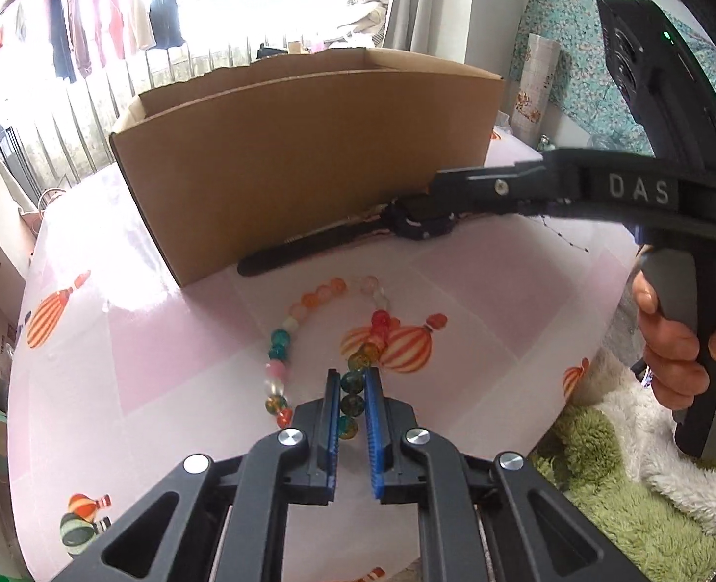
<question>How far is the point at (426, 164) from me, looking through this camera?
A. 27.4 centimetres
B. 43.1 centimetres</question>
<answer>A</answer>
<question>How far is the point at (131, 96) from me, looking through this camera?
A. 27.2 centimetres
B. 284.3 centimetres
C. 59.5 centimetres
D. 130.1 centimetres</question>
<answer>D</answer>
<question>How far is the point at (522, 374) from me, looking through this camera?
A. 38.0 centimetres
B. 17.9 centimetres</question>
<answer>B</answer>
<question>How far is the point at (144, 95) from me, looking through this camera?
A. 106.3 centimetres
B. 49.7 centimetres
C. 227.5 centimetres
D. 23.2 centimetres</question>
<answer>D</answer>
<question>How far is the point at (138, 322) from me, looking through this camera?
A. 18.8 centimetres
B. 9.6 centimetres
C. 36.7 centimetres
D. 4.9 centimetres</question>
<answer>A</answer>
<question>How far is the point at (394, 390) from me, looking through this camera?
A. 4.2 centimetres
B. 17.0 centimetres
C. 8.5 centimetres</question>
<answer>B</answer>
